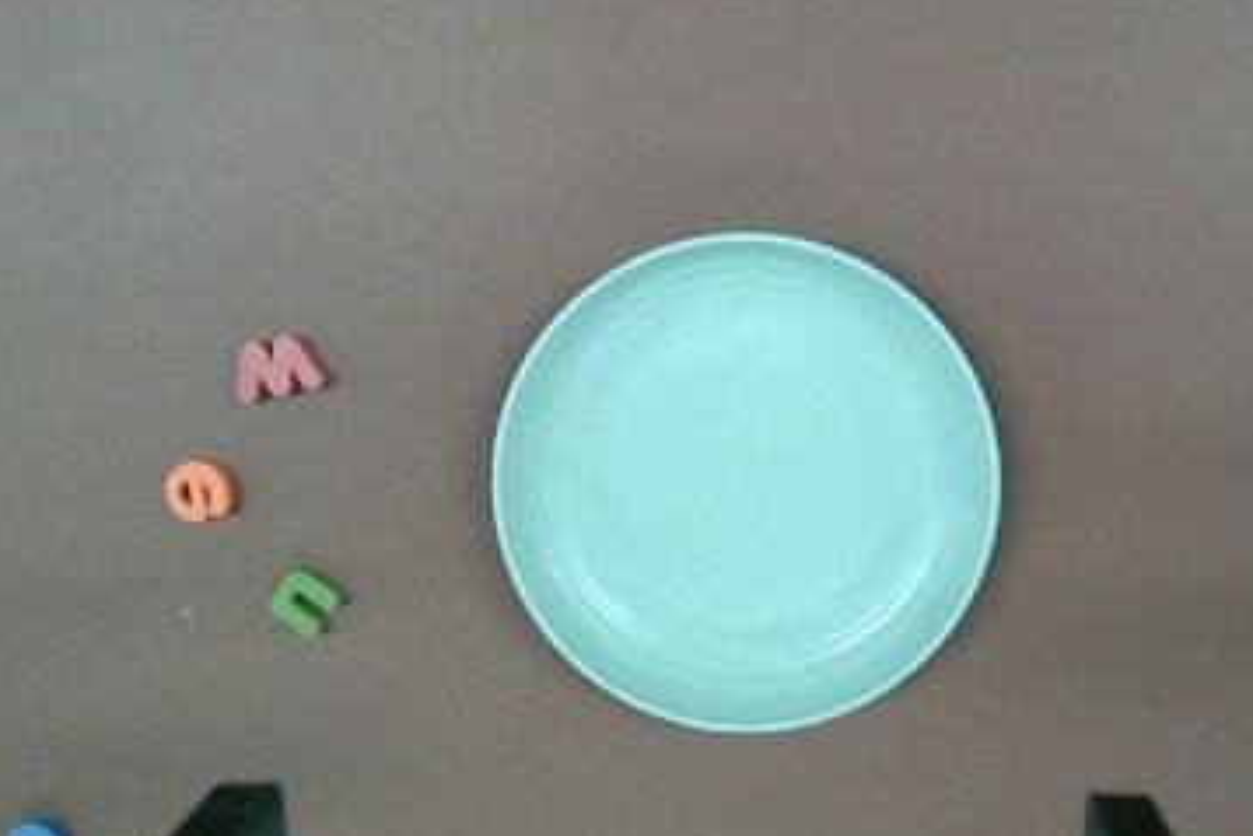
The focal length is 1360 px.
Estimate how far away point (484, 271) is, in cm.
54.7
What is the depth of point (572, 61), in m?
0.54
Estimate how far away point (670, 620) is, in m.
0.56
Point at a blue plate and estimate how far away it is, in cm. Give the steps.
Position in the image: (750, 466)
Endpoints: (495, 482), (999, 482)
Apparent span = 999 - 495 = 504 px
True span ~ 19.7 cm
Depth = focal length * true span / apparent span = 1360 * 19.7 / 504 = 53.2 cm
